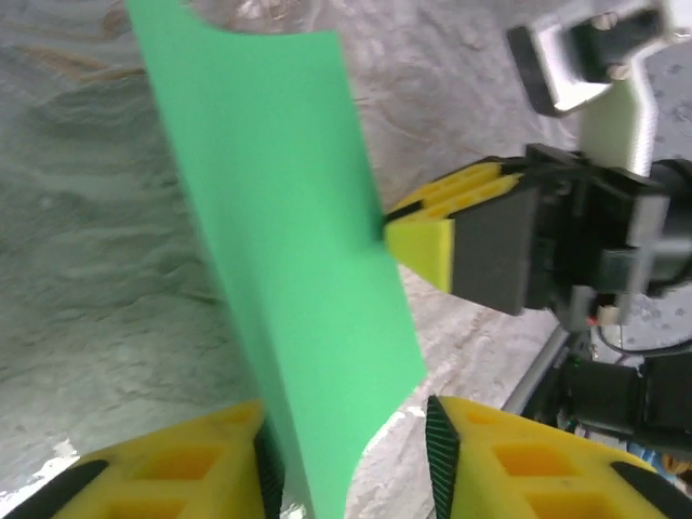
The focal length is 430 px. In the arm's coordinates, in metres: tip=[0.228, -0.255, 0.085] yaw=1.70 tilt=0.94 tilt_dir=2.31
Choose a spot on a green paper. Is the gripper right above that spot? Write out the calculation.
Green paper: pixel (257, 110)
Spot straight below the gripper: (191, 369)
Gap right in the image ≈ 0.022 m
Gap up in the image ≈ 0.095 m
Image right, in the arm's axes = (cos(yaw), sin(yaw)) = (cos(1.70), sin(1.70)) = (-0.129, 0.992)
Image up, in the arm's axes = (-sin(yaw), cos(yaw)) = (-0.992, -0.129)
Move = gap right × image right + gap up × image up = 0.022 × (-0.129, 0.992) + 0.095 × (-0.992, -0.129) = (-0.097, 0.010) m
New position = tip + move = (0.228, -0.255) + (-0.097, 0.010) = (0.131, -0.245) m
Distance to move = √((-0.097)² + 0.010²) = 0.098 m
Lined up (within 0.02 m)? 0.098 ≥ 0.02, so no
